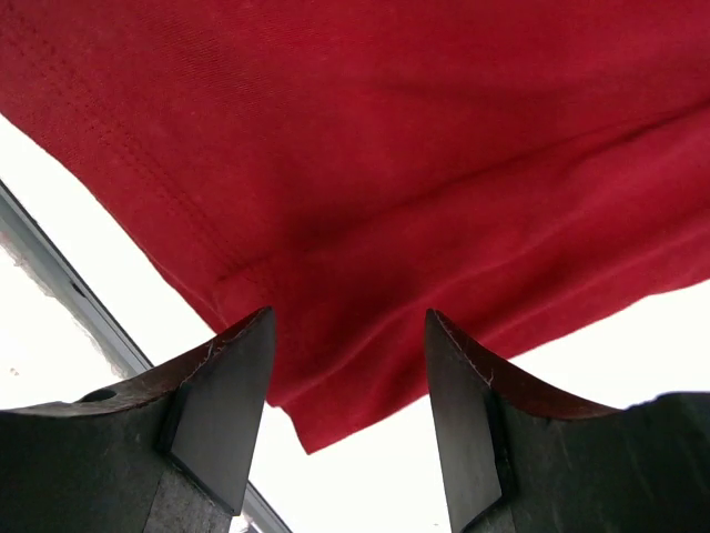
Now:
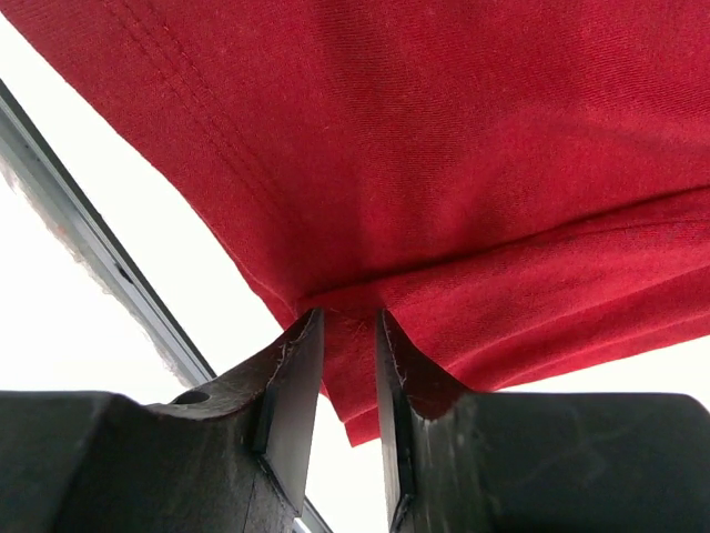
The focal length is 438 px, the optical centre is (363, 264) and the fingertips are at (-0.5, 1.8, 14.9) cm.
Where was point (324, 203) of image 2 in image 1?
[207, 185]
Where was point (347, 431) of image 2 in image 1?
[298, 433]
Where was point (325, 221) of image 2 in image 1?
[212, 202]
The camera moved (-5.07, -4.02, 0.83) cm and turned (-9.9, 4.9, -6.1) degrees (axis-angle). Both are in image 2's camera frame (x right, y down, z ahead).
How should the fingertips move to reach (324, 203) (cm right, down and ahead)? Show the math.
Same point in image 1: (207, 185)
Lens distortion: small
Without the rotation = (207, 185) rotated by (9.9, -4.9, 6.1) degrees = (168, 79)
Shift in x = 168 - 324 = -156 px
Pixels from centre = 168 - 363 = -195 px
Depth = (focal length * move right - pixels from centre * move ahead) / shift = (438 * (-5.07) - (-195) * 0.83) / (-156) = (-2220.66 - (-161.85)) / (-156) = -2058.81 / (-156) = 13.2 cm
Right of the camera = (x - centre x) * depth / focal length = (324 - 363) * 13.2 / 438 = -1.2 cm
Down from the camera = (y - centre y) * depth / focal length = (203 - 264) * 13.2 / 438 = -1.8 cm
Offset = (right, down, depth) - fingertips = (-1.2, -1.8, 13.2) - (-0.5, 1.8, 14.9) = (-0.7, -3.6, -1.7) cm
Between the fingers? no
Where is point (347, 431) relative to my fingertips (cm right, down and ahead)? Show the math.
Same point in image 1: (298, 433)
Lens distortion: small
Without the rotation = (298, 433) rotated by (9.9, -4.9, 6.1) degrees = (250, 344)
Shift in x = 250 - 347 = -97 px
Pixels from centre = 250 - 363 = -113 px
Depth = (focal length * move right - pixels from centre * move ahead) / shift = (438 * (-5.07) - (-113) * 0.83) / (-97) = (-2220.66 - (-93.79)) / (-97) = -2126.87 / (-97) = 21.9 cm
Right of the camera = (x - centre x) * depth / focal length = (347 - 363) * 21.9 / 438 = -0.8 cm
Down from the camera = (y - centre y) * depth / focal length = (431 - 264) * 21.9 / 438 = 8.3 cm
Offset = (right, down, depth) - fingertips = (-0.8, 8.3, 21.9) - (-0.5, 1.8, 14.9) = (-0.3, 6.5, 7.0) cm
Between the fingers? no
